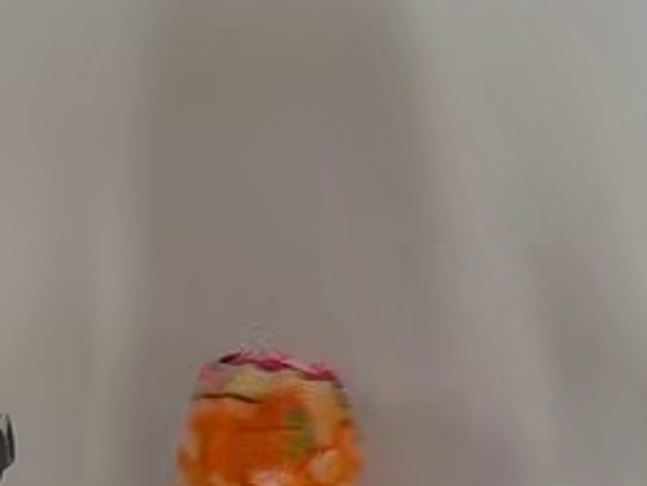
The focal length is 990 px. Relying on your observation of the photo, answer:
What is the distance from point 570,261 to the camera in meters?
0.160

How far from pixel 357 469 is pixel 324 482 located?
0.047 ft

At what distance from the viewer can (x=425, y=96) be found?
7.27 inches

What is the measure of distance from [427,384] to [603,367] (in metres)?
0.027

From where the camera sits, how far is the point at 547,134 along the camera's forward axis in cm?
17.5

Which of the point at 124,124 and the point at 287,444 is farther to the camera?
the point at 124,124

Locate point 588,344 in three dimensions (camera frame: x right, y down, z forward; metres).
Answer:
(0.040, 0.016, 0.151)

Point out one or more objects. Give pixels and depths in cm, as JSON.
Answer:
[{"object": "orange lollipop", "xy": [267, 447], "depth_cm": 13.3}]

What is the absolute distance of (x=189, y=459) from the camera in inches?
5.36

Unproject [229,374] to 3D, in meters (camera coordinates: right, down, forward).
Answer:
(-0.013, 0.019, 0.139)

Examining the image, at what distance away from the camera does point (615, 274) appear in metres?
0.157

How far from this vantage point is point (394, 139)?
0.594 ft

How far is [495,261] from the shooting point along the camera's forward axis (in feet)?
0.534

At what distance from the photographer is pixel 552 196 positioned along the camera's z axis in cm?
16.8

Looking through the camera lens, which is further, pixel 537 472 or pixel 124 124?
pixel 124 124

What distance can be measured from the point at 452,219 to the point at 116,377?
0.204 feet

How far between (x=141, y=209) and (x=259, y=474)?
6.8cm
